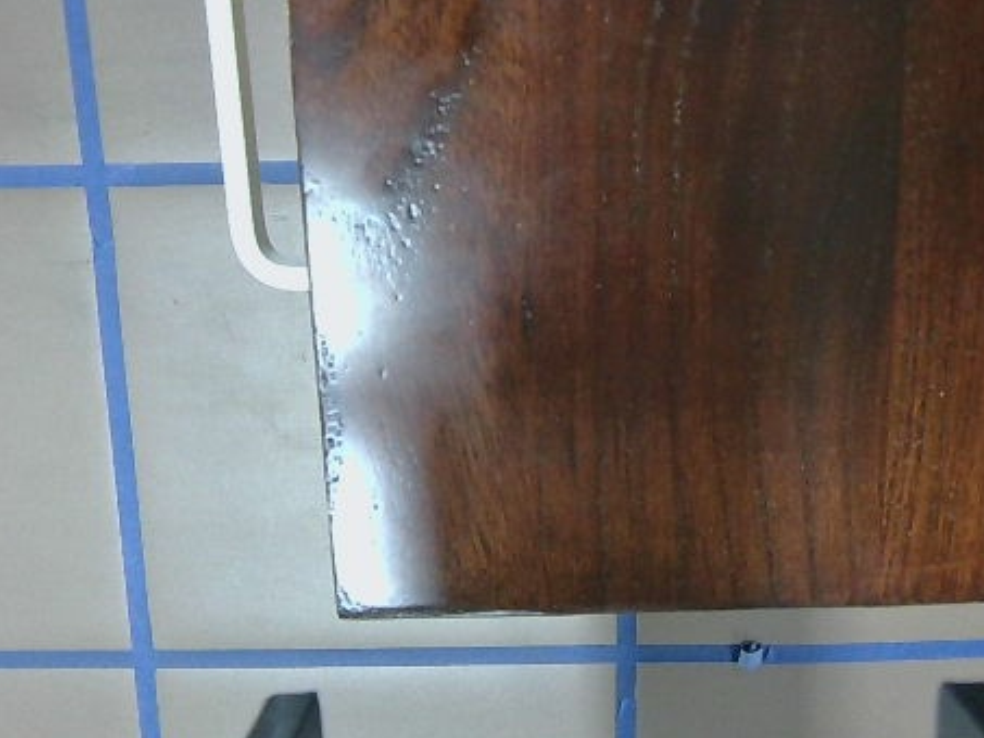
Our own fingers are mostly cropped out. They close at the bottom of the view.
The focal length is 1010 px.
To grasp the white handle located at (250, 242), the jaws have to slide left.
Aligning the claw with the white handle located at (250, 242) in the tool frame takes 10 centimeters left and 7 centimeters up.
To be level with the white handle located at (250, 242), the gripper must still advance 14 centimeters.
